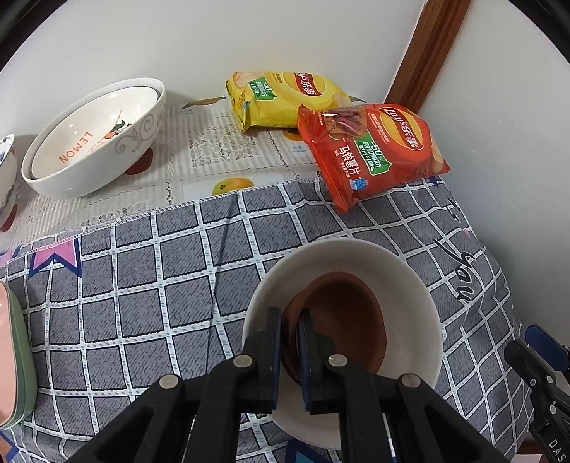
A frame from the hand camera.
Prompt: Estimate the real-world distance between pixel <389, 105> and pixel <89, 316>.
a) 0.20 m b) 0.39 m
Response: b)

Prompt: Which has the larger depth value, pixel <351, 368> or pixel <252, 215>?
a) pixel <252, 215> b) pixel <351, 368>
Response: a)

Prompt: I'd like to know the distance between pixel <252, 215> and pixel <351, 368>.
a) 0.25 m b) 0.16 m c) 0.10 m
Response: b)

Prompt: What's the 3D distance pixel <404, 130> to pixel <253, 126>?
a) 0.09 m b) 0.19 m
Response: b)

Prompt: What's the range from the camera to pixel <370, 167>?
a) 0.39 m b) 0.21 m
Response: b)

